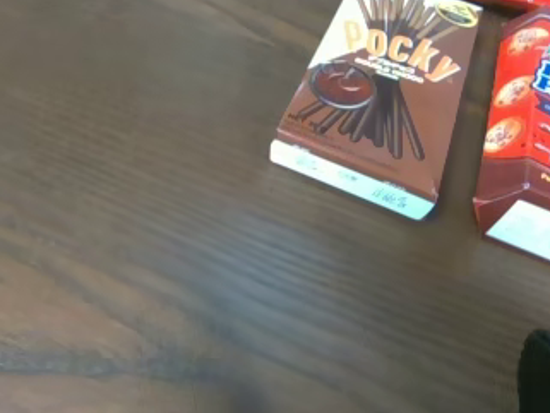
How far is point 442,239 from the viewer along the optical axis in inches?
10.13

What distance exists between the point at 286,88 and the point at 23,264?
0.155 meters

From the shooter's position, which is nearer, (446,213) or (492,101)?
(446,213)

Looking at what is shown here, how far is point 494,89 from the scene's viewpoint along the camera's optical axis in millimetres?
294

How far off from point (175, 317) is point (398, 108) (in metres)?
0.139

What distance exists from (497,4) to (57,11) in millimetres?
264

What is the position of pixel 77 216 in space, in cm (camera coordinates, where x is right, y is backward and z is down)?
(-8.1, -22.6, 0.4)

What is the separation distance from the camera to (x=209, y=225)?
0.237 metres

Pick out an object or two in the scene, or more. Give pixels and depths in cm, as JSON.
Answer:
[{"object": "Pocky box", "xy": [381, 91], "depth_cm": 26.5}]

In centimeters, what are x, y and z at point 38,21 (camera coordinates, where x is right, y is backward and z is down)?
(-12.5, -28.0, -9.8)

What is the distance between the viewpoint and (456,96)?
0.274 m

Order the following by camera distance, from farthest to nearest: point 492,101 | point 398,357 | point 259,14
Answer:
point 259,14 → point 492,101 → point 398,357

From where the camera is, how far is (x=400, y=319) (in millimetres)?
231

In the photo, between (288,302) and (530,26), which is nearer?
(288,302)

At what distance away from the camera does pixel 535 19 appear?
0.996 feet

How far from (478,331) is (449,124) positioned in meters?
0.093

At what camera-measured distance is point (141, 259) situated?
222 mm

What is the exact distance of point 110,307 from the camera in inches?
8.24
